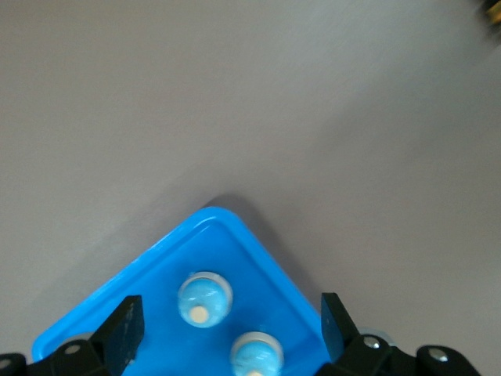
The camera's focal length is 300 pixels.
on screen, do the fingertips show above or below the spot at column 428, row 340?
Above.
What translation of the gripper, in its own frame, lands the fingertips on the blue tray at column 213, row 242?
Left 1.3 inches; down 1.0 inches; forward 7.6 inches.
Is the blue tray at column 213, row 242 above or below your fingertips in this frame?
Above.
